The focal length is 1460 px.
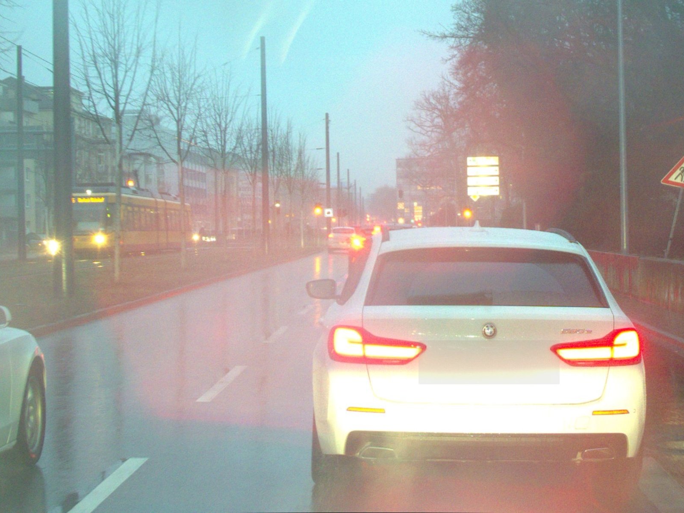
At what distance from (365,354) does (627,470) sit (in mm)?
1373

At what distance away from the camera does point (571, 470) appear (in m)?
7.02

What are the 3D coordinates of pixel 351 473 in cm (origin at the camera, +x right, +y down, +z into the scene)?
(5, 104, 710)

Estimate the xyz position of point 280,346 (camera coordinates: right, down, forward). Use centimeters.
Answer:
(-30, 43, 708)

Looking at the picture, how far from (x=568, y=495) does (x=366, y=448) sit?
99 cm

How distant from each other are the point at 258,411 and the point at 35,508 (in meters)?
1.42

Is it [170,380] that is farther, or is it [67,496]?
[67,496]

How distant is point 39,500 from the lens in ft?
26.9

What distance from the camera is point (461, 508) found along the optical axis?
23.0 feet

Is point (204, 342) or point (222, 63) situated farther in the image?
point (222, 63)

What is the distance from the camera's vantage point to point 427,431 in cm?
705

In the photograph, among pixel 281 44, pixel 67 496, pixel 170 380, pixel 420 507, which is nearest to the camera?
pixel 420 507

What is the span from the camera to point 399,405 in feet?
23.3

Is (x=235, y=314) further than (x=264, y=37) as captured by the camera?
No

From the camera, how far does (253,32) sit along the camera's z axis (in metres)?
16.8

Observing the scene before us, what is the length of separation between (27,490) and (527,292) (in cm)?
305

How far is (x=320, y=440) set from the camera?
7.10 meters

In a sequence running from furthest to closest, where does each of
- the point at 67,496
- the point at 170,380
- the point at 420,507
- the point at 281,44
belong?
the point at 281,44 → the point at 67,496 → the point at 170,380 → the point at 420,507

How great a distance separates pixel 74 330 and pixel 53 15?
518cm

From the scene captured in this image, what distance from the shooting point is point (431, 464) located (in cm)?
707

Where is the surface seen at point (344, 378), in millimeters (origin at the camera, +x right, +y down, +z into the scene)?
(12, 593, 7172)

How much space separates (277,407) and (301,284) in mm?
608

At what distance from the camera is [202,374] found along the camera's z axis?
710cm
